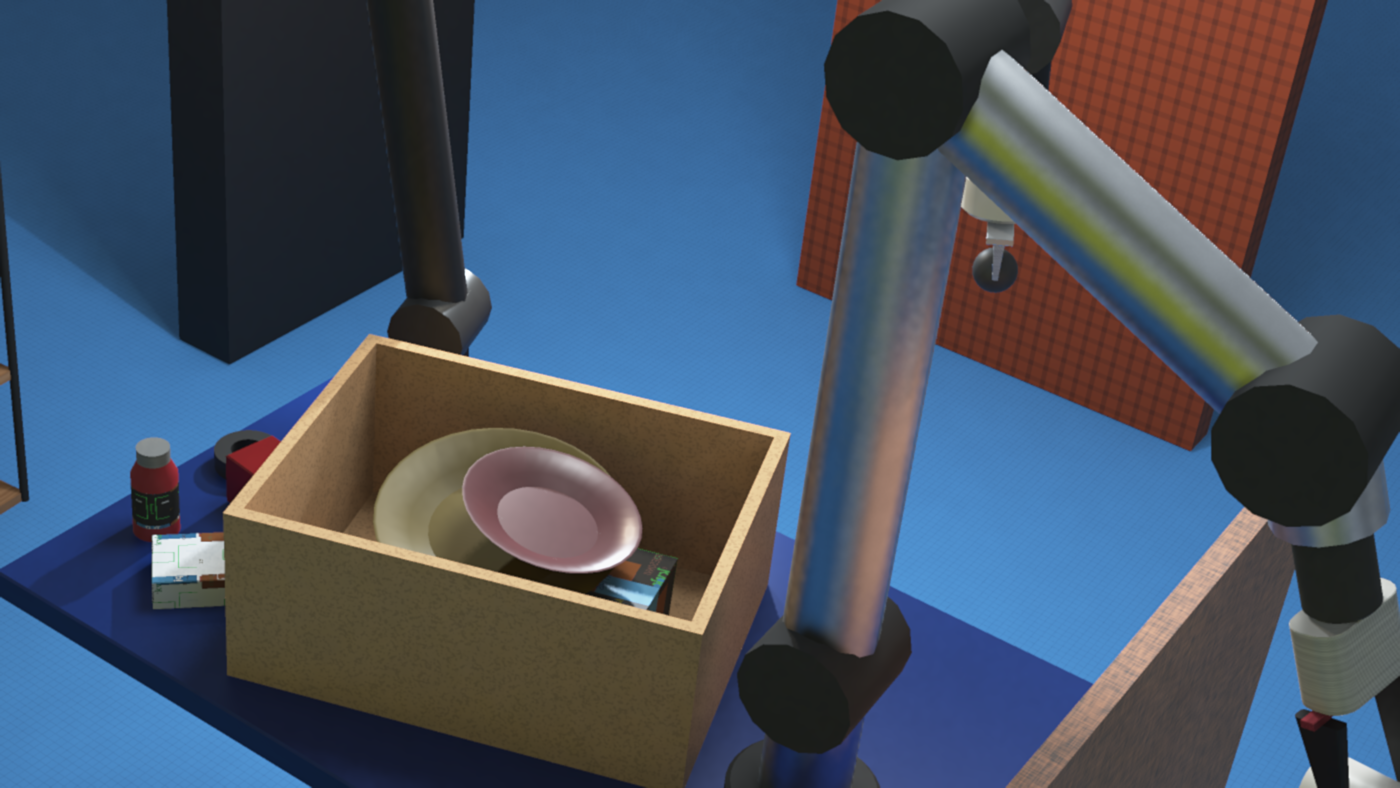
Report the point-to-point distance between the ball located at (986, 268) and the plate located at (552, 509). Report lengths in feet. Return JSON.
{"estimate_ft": 1.4}

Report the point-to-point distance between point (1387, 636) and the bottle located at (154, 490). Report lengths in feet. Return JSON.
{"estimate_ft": 3.5}

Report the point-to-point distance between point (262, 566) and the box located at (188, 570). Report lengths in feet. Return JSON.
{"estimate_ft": 0.5}

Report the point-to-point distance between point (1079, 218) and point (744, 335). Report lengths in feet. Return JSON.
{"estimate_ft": 7.7}

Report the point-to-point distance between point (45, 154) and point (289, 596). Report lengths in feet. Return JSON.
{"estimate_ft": 8.0}

